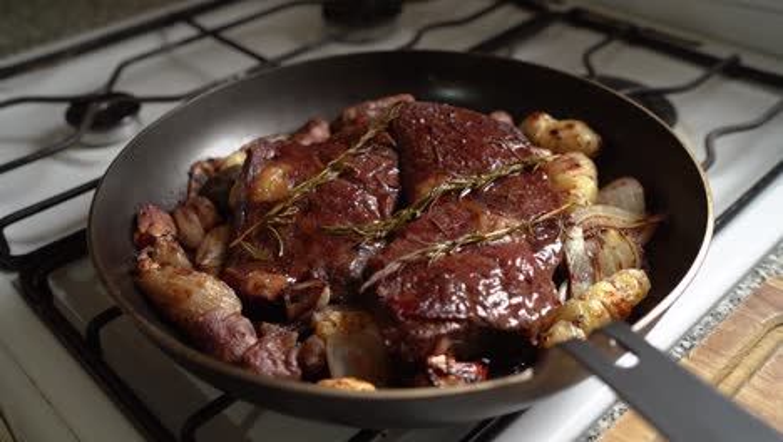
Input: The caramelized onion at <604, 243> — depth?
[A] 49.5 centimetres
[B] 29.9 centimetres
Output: [A]
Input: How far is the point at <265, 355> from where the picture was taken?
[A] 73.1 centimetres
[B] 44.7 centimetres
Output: [B]
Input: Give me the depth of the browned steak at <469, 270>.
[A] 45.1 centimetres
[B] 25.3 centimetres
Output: [A]
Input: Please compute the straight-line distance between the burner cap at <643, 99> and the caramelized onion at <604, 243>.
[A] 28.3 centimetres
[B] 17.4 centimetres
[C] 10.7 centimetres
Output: [B]
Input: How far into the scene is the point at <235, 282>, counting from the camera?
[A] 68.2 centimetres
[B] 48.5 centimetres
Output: [B]
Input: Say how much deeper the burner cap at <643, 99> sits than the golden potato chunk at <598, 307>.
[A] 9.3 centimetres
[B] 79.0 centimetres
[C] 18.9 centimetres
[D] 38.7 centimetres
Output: [C]
